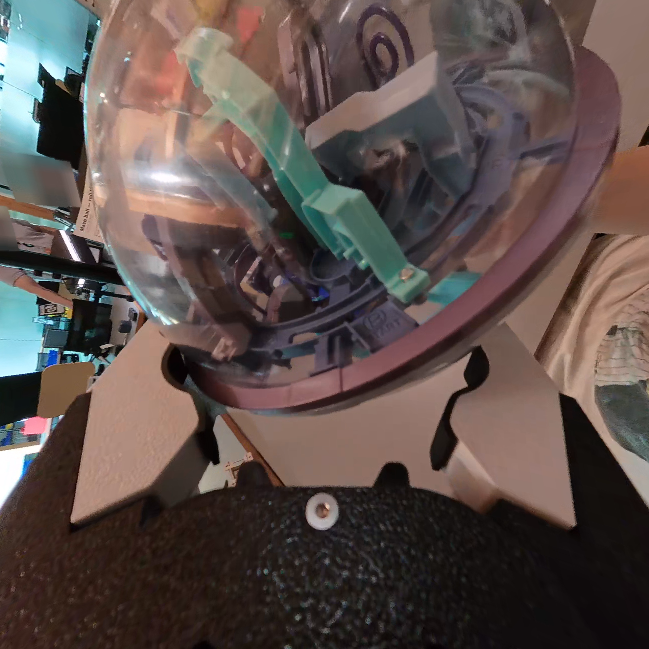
> Please tell me the depth of the spot at column 424, row 484 as seen from the camera. (Unit: inches) Round it. Just the number.
20
> What's the depth to the spot at column 18, row 354 in inches? Round it. Just the number.
195
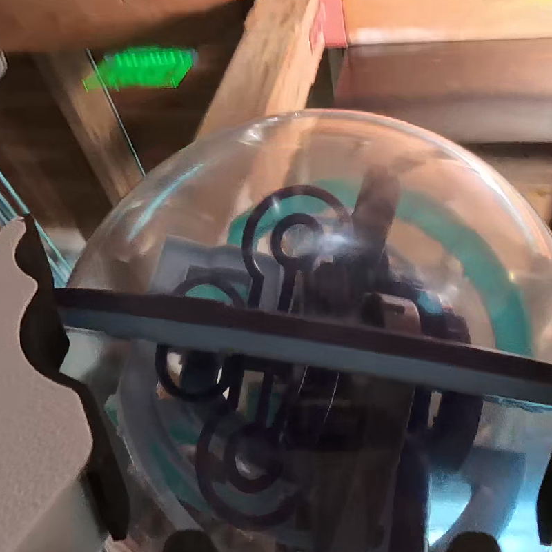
> Please tell me the depth of the spot at column 517, row 18 as seen from the camera. (Unit: inches) Round it. Just the number.
65
> What's the depth to the spot at column 474, row 101 in inches? Round it. Just the number.
60
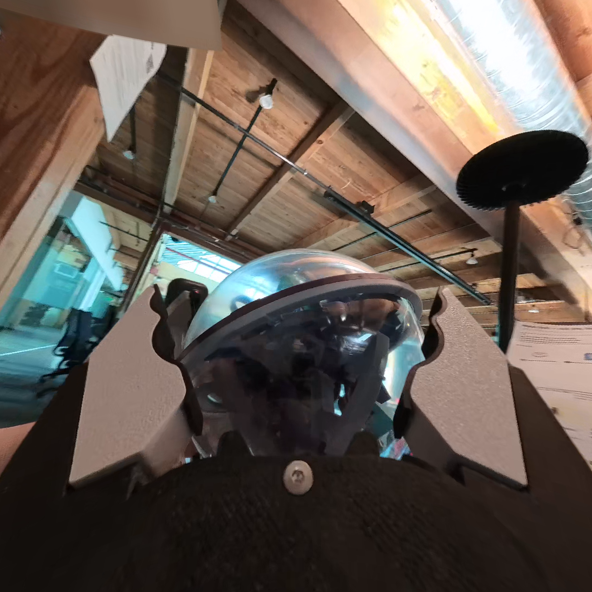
> Please tell me the depth of the spot at column 575, row 355 as seen from the camera. (Unit: inches) Round it. Just the number.
20
> What's the depth to the spot at column 80, row 216 in inches? Round it. Just the number.
186
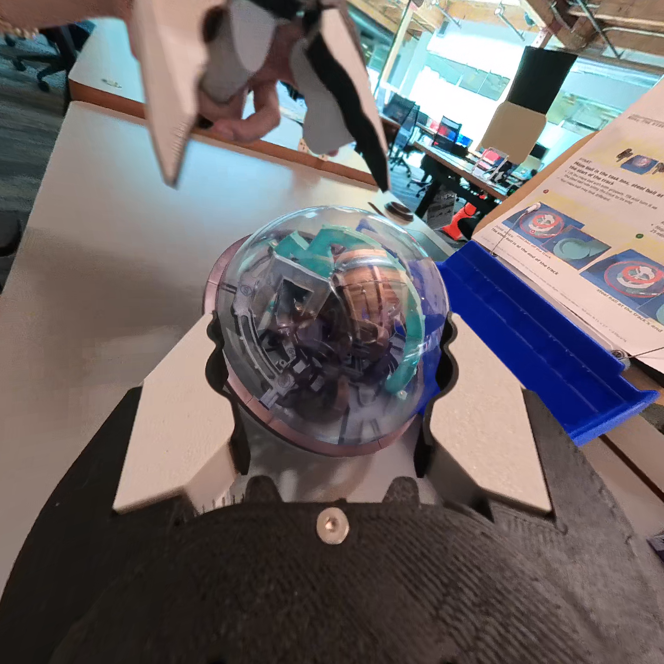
> Please tell me the depth of the spot at column 566, row 176 as seen from the camera. (Unit: inches) Round it. Just the number.
16
> What's the depth to the spot at column 66, row 530 in inches? Round it. Just the number.
2
